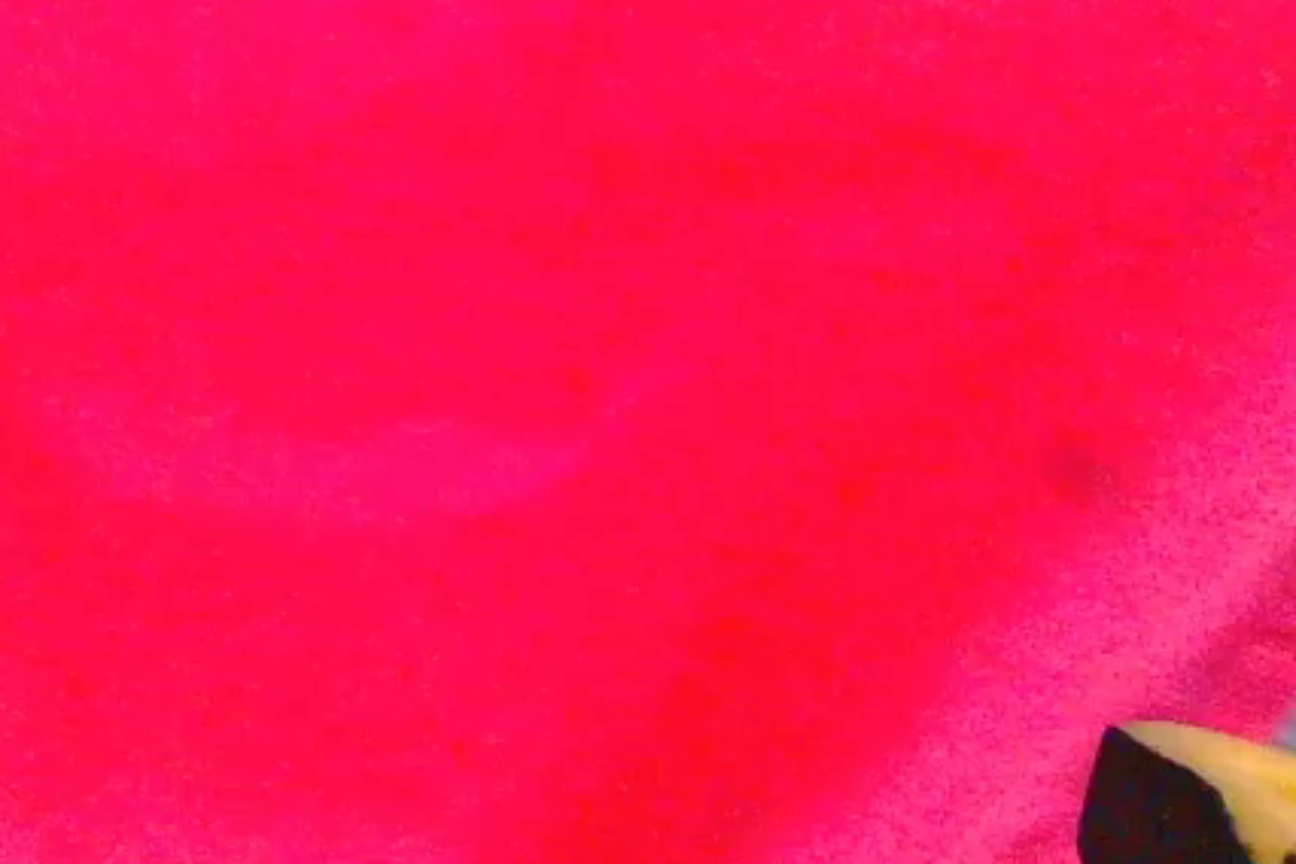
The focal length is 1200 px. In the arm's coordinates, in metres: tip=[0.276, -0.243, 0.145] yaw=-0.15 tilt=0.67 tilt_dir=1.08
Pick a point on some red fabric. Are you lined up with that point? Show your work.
Red fabric: pixel (470, 281)
Going straight down, the gripper lands at: (321, 660)
Offset right in the picture ≈ 0.029 m
Offset up in the picture ≈ 0.072 m
Picture right, in the arm's axes = (cos(yaw), sin(yaw)) = (cos(-0.15), sin(-0.15)) = (0.989, -0.149)
Picture up, in the arm's axes = (-sin(yaw), cos(yaw)) = (0.149, 0.989)
Move = offset right × picture right + offset up × picture up = 0.029 × (0.989, -0.149) + 0.072 × (0.149, 0.989) = (0.039, 0.067) m
New position = tip + move = (0.276, -0.243) + (0.039, 0.067) = (0.315, -0.176) m
Distance to move = √(0.039² + 0.067²) = 0.078 m
Lined up (within 0.02 m)? 0.078 ≥ 0.02, so no
